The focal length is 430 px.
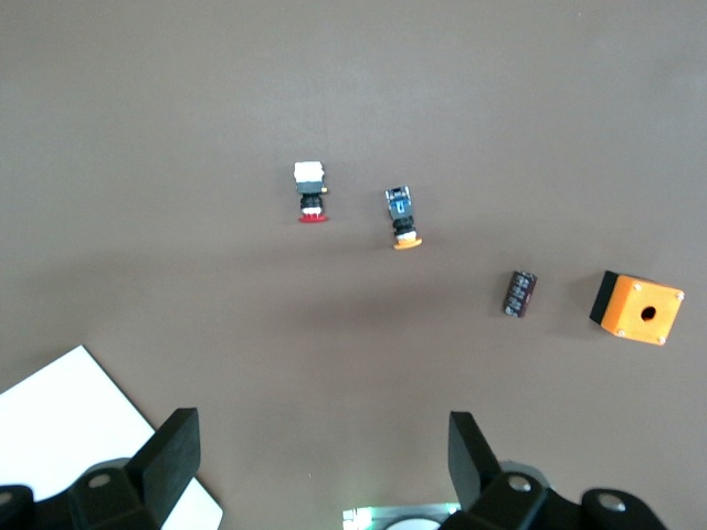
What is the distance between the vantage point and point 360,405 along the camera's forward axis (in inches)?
26.08

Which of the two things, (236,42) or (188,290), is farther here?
(188,290)

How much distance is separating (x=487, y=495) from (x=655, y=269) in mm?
651

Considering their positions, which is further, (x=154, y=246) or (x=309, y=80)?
(x=154, y=246)

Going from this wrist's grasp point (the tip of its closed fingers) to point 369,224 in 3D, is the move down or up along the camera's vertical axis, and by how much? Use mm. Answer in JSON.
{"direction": "up", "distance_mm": 118}

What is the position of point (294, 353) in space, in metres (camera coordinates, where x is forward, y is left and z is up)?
(0.641, 0.093, -0.131)

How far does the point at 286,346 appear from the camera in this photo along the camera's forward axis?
25.11 inches

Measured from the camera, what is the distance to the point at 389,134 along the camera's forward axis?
56.6cm

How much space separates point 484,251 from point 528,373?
208 mm

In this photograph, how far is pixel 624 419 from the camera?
0.671 m

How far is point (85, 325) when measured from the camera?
24.76 inches

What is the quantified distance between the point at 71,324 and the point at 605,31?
838 millimetres

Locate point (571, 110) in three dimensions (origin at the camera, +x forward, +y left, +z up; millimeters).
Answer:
(560, -284, 206)

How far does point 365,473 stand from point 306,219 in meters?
0.426

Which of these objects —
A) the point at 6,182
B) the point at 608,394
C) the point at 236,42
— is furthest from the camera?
the point at 608,394

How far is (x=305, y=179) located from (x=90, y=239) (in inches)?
12.68

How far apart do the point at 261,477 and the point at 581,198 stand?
650mm

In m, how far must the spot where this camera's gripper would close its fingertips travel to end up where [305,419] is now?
0.539

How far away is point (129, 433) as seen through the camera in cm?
62.1

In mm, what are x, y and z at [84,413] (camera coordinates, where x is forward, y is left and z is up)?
(573, 368, -199)

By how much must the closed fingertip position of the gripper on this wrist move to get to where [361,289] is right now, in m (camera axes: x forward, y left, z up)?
(0.454, -0.019, 0.026)

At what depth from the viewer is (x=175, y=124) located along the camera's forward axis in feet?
1.844

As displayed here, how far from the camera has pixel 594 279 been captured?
616 mm

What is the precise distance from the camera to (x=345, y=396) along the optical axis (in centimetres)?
65.9

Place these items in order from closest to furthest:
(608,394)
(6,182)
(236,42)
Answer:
1. (236,42)
2. (6,182)
3. (608,394)

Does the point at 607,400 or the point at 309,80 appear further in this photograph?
the point at 607,400

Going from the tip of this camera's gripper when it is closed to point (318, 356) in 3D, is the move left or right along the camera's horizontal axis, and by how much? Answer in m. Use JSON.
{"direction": "left", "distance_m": 0.046}
